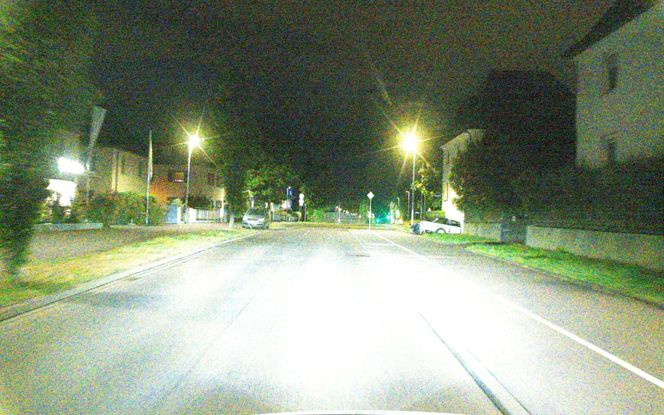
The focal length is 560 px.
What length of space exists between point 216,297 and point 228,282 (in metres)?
2.02

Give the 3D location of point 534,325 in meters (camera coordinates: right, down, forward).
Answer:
(2.68, 1.58, 7.59)

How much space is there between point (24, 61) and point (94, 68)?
1.23m

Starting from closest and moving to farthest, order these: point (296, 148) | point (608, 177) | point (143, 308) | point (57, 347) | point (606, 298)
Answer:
point (57, 347) < point (143, 308) < point (606, 298) < point (608, 177) < point (296, 148)

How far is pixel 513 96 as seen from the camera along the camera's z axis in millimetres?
41995

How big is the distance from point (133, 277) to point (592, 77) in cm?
1799

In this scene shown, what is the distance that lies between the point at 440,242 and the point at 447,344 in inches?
839

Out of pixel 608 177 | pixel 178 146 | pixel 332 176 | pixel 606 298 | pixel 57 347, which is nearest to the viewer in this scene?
pixel 57 347

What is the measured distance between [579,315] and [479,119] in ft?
106

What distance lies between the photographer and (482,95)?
42.9m

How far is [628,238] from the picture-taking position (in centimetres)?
1484

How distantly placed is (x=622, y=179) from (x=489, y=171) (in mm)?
13170

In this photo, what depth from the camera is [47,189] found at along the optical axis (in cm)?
925

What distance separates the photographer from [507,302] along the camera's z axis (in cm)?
944

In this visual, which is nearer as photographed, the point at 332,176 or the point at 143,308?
the point at 143,308

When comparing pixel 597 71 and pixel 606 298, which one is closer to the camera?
pixel 606 298

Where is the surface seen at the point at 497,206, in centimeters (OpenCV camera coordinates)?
(748, 9, 2601)

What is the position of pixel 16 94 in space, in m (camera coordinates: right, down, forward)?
(-5.07, -1.66, 8.82)

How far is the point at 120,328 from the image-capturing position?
275 inches

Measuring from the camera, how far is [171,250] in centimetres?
1619

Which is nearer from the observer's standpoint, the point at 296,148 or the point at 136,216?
the point at 136,216

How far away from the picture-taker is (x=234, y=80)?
29.7 metres

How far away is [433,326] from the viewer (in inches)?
295
